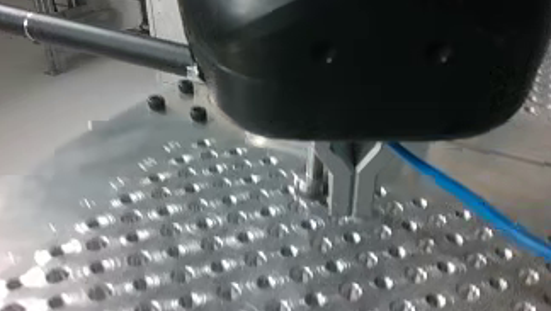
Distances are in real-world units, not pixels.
[request] What is the direct line distance between point (14, 17) and point (16, 155)?
[reply] about 116.0 cm
[request] What is the direct line distance between point (77, 90) and point (244, 152)?
[reply] about 185.0 cm
[request] What is the direct line distance between point (227, 150) and point (261, 199)?
[reply] about 4.8 cm
[request] Distance of point (77, 90) from the lens?
[reply] about 197.1 cm
[request] I want the one farther from the camera, point (131, 203) or point (227, 150).
[reply] point (227, 150)
[request] For this image, determine the depth of point (244, 152).
[reply] about 27.7 cm
[request] Point (16, 155) or point (261, 199), farther from camera?
[reply] point (16, 155)
[request] What's the range from the camera to point (14, 17)?
[reply] about 55.8 cm
